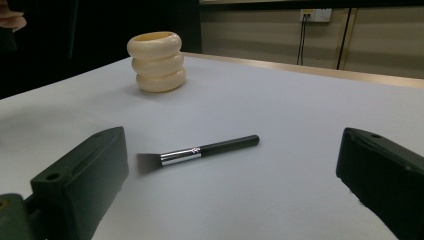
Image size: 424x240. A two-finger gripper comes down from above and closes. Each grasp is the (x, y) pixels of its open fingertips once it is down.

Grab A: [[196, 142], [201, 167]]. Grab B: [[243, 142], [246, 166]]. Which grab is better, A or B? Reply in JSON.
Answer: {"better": "A", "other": "finger_hits_object"}

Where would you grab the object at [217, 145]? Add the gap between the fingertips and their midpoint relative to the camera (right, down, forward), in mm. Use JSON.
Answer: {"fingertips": [[197, 145], [200, 163]], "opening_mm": 33, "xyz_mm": [-15, 40, 256]}

